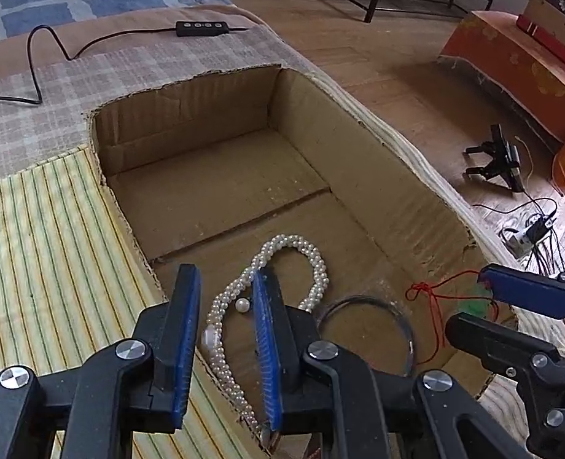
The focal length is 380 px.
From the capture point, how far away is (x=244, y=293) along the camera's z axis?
8.86 inches

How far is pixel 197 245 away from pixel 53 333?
0.346 ft

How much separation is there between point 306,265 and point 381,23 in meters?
1.714

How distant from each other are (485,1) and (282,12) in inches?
78.29

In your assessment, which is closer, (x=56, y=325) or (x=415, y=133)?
(x=56, y=325)

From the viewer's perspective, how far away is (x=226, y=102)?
0.273 m

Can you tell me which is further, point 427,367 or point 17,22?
point 17,22

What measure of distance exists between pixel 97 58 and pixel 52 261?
25.5cm

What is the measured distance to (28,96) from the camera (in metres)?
0.284

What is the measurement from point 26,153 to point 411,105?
1118 mm

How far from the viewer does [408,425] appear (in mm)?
72

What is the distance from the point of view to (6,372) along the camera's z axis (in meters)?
0.061

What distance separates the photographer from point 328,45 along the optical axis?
49.12 inches

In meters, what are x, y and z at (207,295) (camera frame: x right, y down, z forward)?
(-0.043, 0.039, 0.219)

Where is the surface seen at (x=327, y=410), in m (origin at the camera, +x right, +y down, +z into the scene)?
(0.010, 0.037, 0.071)

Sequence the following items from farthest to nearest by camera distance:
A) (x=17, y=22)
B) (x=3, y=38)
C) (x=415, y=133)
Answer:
1. (x=415, y=133)
2. (x=17, y=22)
3. (x=3, y=38)

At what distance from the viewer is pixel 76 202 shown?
0.767ft

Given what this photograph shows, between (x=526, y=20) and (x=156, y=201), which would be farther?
(x=526, y=20)

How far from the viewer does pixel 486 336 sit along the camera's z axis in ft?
0.458

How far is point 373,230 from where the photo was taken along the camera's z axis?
0.908 ft

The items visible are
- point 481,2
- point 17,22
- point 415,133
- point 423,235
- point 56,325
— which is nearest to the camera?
point 56,325

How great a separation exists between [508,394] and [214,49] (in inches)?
17.81

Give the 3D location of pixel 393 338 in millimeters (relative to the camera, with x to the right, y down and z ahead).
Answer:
(72, 70, 230)
